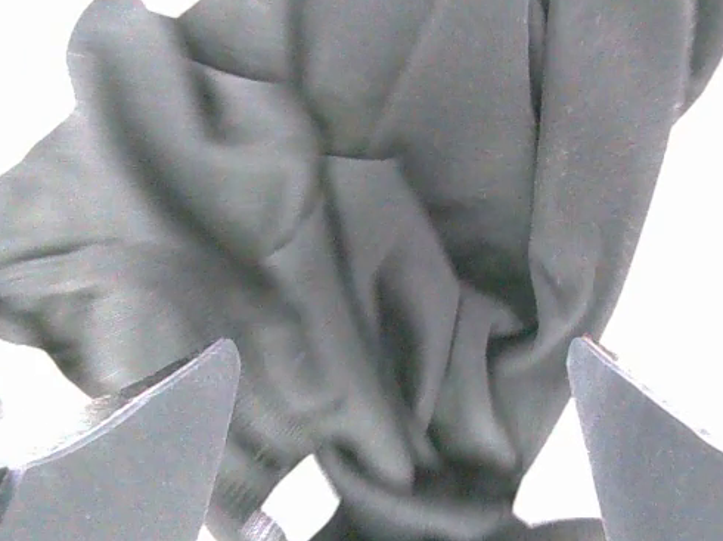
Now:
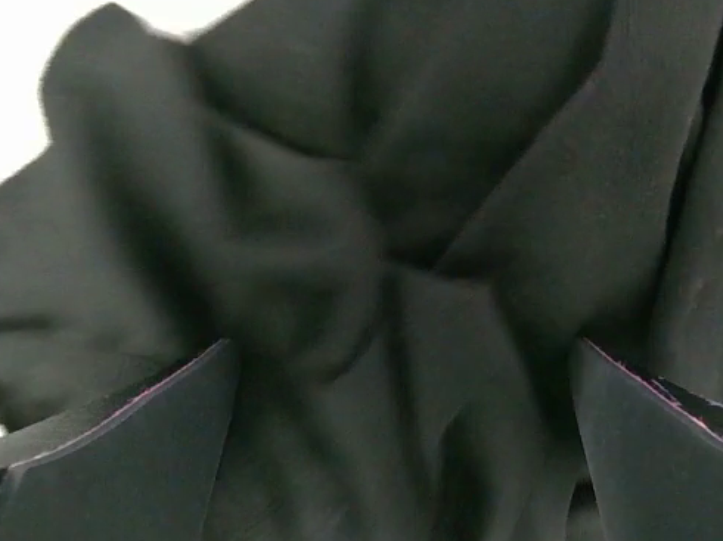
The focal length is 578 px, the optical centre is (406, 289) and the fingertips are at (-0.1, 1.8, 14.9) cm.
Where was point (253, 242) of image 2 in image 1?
[225, 153]
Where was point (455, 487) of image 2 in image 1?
[391, 336]
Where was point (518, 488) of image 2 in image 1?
[442, 332]
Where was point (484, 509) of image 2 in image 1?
[417, 354]
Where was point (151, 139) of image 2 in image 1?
[147, 80]
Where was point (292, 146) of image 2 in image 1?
[250, 78]
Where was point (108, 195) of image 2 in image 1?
[117, 126]
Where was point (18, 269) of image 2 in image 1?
[52, 199]
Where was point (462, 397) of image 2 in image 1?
[384, 248]
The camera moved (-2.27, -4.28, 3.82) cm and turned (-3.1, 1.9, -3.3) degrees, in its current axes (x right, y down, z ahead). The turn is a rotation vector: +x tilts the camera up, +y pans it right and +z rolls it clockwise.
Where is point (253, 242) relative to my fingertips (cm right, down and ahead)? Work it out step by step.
Match in image 1: (225, 153)
Lens distortion: small
Corrected for the turn = (225, 153) rotated by (3.1, -1.9, 3.3) degrees = (210, 107)
Parallax in y = 107 - 242 = -135 px
Pixels from centre = 107 - 289 = -182 px
Depth = (focal length · move down - pixels from centre · move ahead) / parallax = (578 · (-4.28) - (-182) · 3.82) / (-135) = (-2473.84 - (-695.24)) / (-135) = -1778.6 / (-135) = 13.2 cm
Right of the camera = (x - centre x) · depth / focal length = (253 - 406) · 13.2 / 578 = -3.5 cm
Down from the camera = (y - centre y) · depth / focal length = (242 - 289) · 13.2 / 578 = -1.1 cm
From the fingertips = (right, down, depth) - fingertips = (-3.5, -1.1, 13.2) - (-0.1, 1.8, 14.9) = (-3.4, -2.9, -1.7) cm
If I closed now, would that point be between the fingertips? no
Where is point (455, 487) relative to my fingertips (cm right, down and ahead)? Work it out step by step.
Match in image 1: (391, 336)
Lens distortion: small
Corrected for the turn = (391, 336) rotated by (3.1, -1.9, 3.3) degrees = (370, 303)
Parallax in y = 303 - 487 = -184 px
Pixels from centre = 303 - 289 = 14 px
Depth = (focal length · move down - pixels from centre · move ahead) / parallax = (578 · (-4.28) - 14 · 3.82) / (-184) = (-2473.84 - 53.48) / (-184) = -2527.32 / (-184) = 13.7 cm
Right of the camera = (x - centre x) · depth / focal length = (455 - 406) · 13.7 / 578 = 1.2 cm
Down from the camera = (y - centre y) · depth / focal length = (487 - 289) · 13.7 / 578 = 4.7 cm
From the fingertips = (right, down, depth) - fingertips = (1.2, 4.7, 13.7) - (-0.1, 1.8, 14.9) = (1.3, 2.9, -1.2) cm
If I closed now, would that point be between the fingertips? maybe
